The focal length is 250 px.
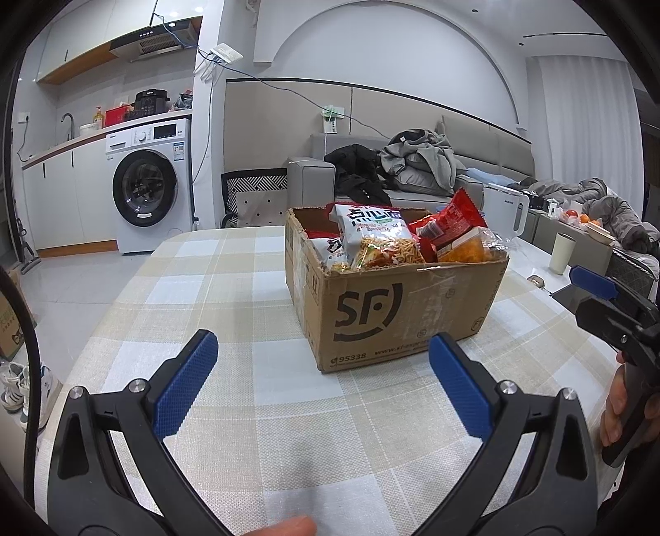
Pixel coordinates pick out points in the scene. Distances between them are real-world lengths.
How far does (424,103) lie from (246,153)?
6.331 ft

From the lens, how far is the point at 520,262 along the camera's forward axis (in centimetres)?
85.2

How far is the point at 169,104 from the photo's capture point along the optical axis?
1.65 m

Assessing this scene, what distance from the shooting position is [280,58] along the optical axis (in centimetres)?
172.9

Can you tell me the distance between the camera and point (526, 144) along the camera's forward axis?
8.910ft

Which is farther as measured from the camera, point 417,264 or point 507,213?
point 507,213

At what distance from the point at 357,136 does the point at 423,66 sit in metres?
1.28

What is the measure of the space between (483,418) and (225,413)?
9.66 inches

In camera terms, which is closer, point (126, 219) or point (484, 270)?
point (484, 270)

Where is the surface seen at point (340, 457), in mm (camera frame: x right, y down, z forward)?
(16, 188, 185)

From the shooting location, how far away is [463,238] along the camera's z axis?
28.2cm

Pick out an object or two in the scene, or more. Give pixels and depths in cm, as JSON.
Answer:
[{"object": "cardboard box", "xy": [395, 305], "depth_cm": 24.0}]

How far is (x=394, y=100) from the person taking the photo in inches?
83.03

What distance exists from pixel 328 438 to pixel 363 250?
192 millimetres

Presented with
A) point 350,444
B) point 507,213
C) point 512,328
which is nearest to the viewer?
point 350,444

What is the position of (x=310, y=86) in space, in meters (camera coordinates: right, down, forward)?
(-0.117, -1.584, 1.905)

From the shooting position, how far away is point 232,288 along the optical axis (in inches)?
17.09

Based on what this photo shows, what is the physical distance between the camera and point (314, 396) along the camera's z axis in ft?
0.83
